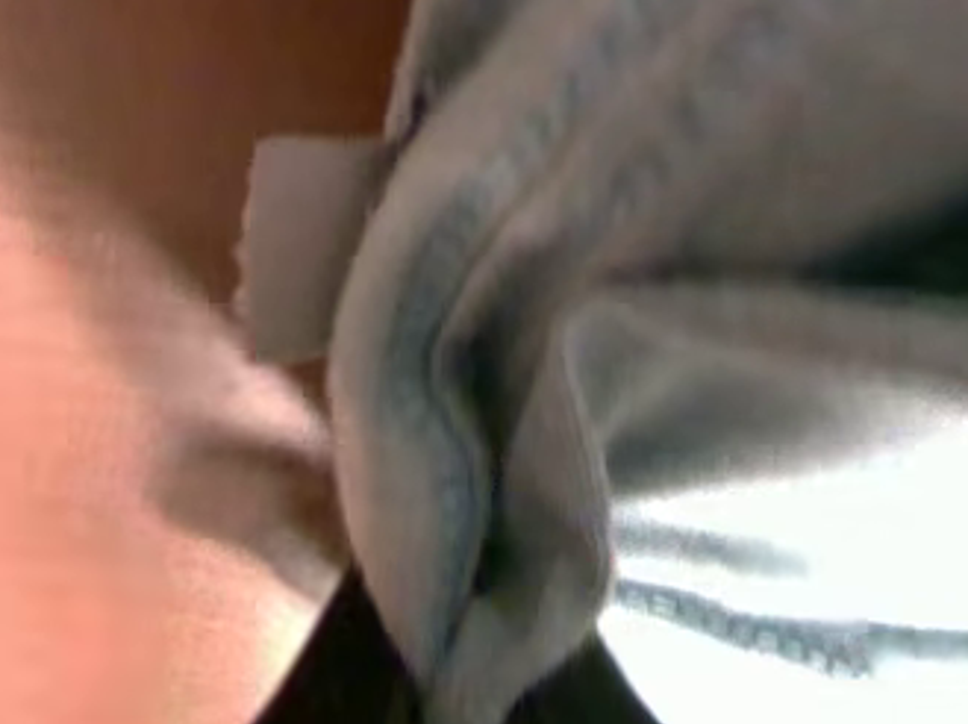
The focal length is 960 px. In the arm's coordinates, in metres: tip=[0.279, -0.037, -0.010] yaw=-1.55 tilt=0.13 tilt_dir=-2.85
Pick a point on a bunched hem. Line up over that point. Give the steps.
Bunched hem: pixel (475, 460)
Where the gripper would land: (439, 518)
Error right in the image ~ 0.003 m
Error up in the image ~ 0.011 m
Image right, in the arm's axes = (cos(yaw), sin(yaw)) = (cos(-1.55), sin(-1.55)) = (0.021, -1.000)
Image up, in the arm's axes = (-sin(yaw), cos(yaw)) = (1.000, 0.021)
Move = error right * image right + error up * image up = 0.003 * (0.021, -1.000) + 0.011 * (1.000, 0.021) = (0.011, -0.003) m
New position = tip + move = (0.279, -0.037) + (0.011, -0.003) = (0.290, -0.040) m
Length of the move = sqrt(0.011**2 + (-0.003)**2) = 0.011 m
Lined up already (within 0.02 m)? 0.011 < 0.02, so yes
